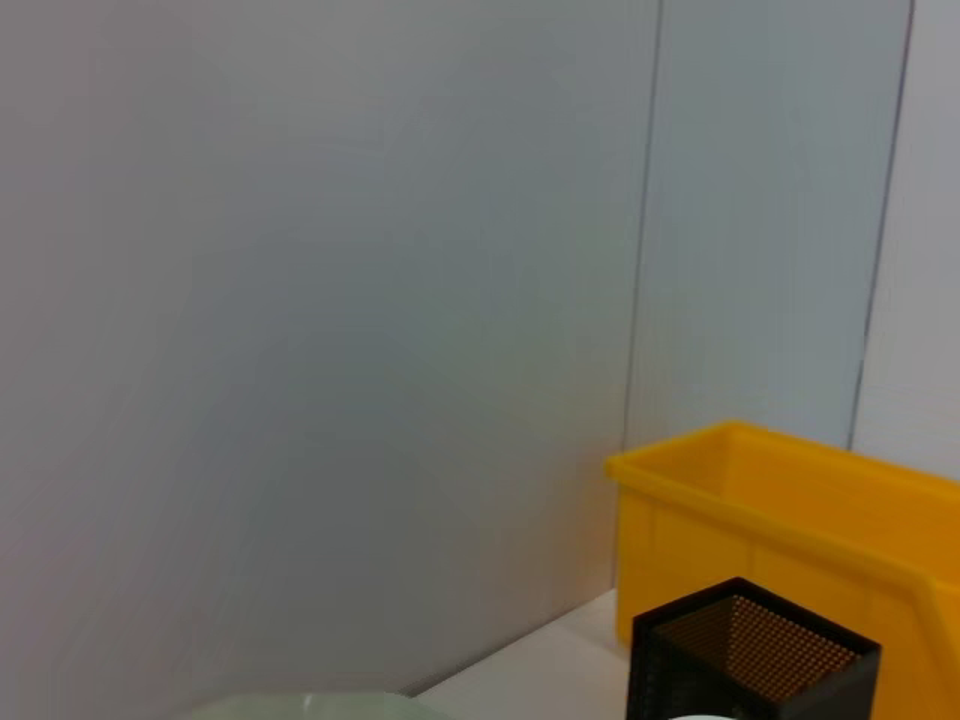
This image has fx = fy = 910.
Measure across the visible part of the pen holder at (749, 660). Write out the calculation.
Actual size ≈ 9.9 cm
Edge pixels: (632, 649), (879, 649)
Size in the image = 879 − 632 = 247 px
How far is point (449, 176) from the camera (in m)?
0.46
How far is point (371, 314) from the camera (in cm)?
44.0
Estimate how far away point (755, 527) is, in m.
0.48
